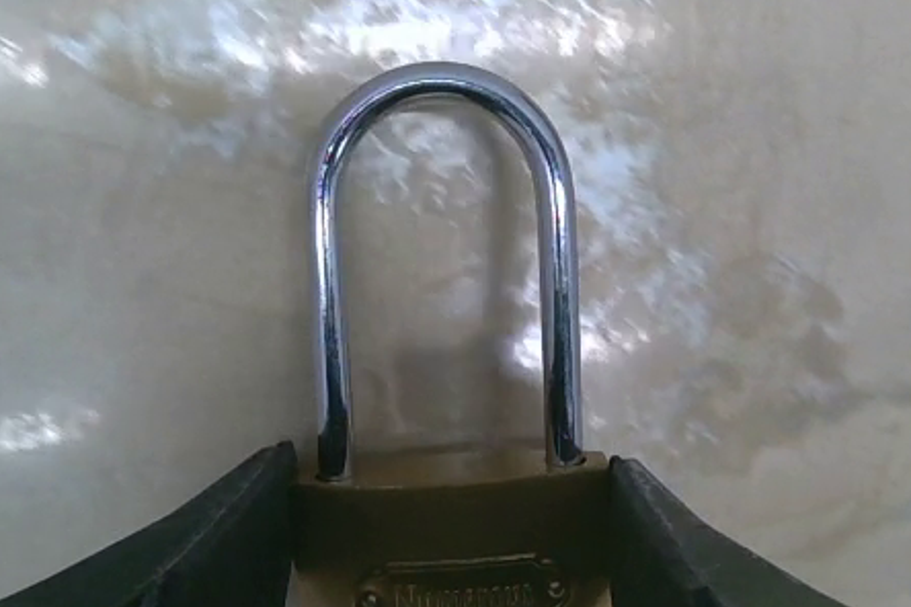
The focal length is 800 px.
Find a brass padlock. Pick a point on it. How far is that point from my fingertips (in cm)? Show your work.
Where the fingertips would meet: at (451, 472), depth: about 14.8 cm
Brass padlock: at (452, 564), depth: about 13.5 cm
Ahead = object depth - fingertip depth = 13.5 - 14.8 = -1.3 cm
Right of the fingertips: about 0.1 cm
Down from the fingertips: about 1.3 cm
Total distance = sqrt(ahead^2 + right^2 + down^2) = sqrt((-1.3)^2 + 0.1^2 + 1.3^2) = 1.8 cm
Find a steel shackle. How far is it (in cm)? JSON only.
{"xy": [438, 78], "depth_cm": 13.8}
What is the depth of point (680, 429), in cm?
17.4
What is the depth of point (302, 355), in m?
0.148
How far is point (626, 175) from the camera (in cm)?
15.7
